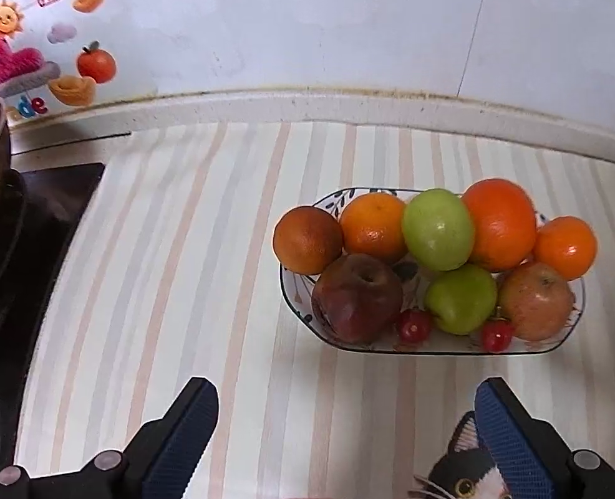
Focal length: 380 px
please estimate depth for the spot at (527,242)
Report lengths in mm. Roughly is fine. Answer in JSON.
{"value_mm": 270}

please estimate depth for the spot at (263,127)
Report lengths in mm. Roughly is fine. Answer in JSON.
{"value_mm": 456}

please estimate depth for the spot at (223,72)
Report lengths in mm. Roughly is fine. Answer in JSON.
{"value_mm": 414}

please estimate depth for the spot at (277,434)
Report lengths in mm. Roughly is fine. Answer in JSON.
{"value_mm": 272}

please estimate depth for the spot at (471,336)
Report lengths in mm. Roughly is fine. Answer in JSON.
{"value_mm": 284}

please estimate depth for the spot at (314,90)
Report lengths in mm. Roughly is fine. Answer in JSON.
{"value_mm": 423}

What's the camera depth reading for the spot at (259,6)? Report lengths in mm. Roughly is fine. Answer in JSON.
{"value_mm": 336}

